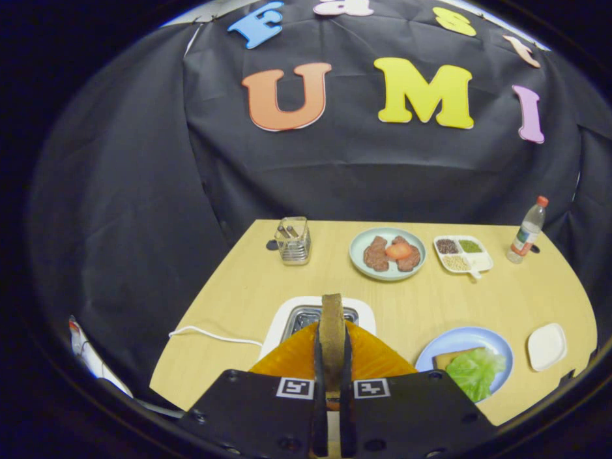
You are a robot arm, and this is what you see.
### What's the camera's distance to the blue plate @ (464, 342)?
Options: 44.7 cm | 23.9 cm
23.9 cm

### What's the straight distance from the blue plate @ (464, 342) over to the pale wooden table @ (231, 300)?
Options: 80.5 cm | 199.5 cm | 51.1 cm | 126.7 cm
51.1 cm

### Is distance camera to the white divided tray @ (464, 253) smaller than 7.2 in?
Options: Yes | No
No

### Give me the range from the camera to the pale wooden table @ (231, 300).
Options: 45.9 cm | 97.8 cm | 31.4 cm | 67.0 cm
45.9 cm

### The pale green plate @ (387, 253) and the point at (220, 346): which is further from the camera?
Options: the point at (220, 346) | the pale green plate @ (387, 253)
the pale green plate @ (387, 253)

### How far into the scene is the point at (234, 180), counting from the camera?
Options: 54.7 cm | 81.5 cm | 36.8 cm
81.5 cm

